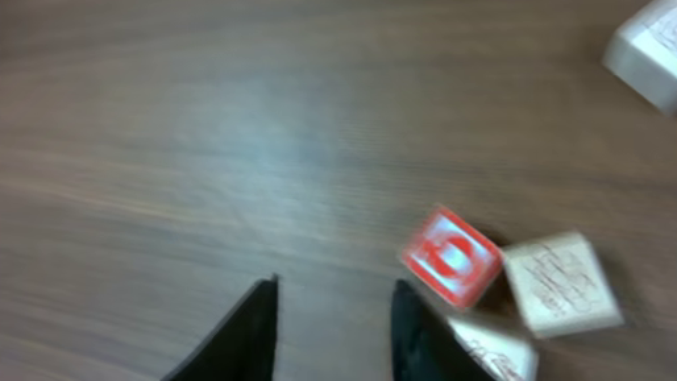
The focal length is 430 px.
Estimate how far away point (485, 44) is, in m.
0.228
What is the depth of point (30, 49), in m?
0.389
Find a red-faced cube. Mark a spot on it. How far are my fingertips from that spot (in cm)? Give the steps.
Where the fingertips would meet: pixel (333, 299), depth ≈ 9.5 cm
Red-faced cube: pixel (451, 256), depth ≈ 17.4 cm
Forward = object depth - fingertip depth = 17.4 - 9.5 = 7.9 cm
Right of the fingertips ≈ 4.8 cm
Down from the fingertips ≈ 1.2 cm
Distance = √(forward² + right² + down²) = √(7.9² + 4.8² + 1.2²) = 9.3 cm
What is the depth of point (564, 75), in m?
0.207
